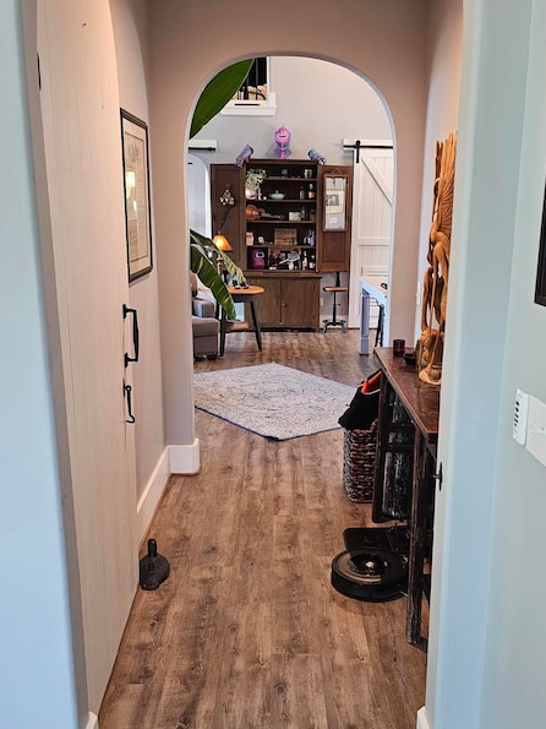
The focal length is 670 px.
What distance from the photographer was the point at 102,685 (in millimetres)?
2083

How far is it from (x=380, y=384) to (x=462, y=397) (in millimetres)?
1647

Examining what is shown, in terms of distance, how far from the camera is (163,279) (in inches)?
143

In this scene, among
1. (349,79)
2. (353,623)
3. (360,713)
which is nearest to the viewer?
(360,713)

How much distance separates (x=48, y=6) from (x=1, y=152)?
0.45 m

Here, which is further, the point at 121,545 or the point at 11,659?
the point at 121,545

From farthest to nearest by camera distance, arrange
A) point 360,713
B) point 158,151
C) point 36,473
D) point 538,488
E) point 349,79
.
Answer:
point 349,79 → point 158,151 → point 360,713 → point 36,473 → point 538,488

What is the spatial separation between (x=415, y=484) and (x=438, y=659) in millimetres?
661

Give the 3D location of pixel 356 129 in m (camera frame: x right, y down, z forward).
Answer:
(1.06, -2.94, 8.40)

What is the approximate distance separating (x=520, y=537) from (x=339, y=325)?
24.4 ft

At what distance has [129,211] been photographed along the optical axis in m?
2.86

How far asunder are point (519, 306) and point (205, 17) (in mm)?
2689

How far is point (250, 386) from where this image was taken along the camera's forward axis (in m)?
5.92

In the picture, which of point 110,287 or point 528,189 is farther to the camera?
point 110,287

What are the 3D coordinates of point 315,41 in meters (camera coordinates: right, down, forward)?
(0.22, -1.65, 3.45)

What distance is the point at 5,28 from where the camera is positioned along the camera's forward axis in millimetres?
1388

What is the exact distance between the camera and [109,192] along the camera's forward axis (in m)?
2.20

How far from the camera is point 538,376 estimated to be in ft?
4.40

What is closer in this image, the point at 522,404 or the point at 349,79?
the point at 522,404

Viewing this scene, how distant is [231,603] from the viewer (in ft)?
8.73

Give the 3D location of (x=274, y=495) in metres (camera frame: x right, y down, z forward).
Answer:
(0.01, 0.72, 3.67)

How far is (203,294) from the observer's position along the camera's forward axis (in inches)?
314

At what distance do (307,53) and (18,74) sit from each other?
2.43 meters
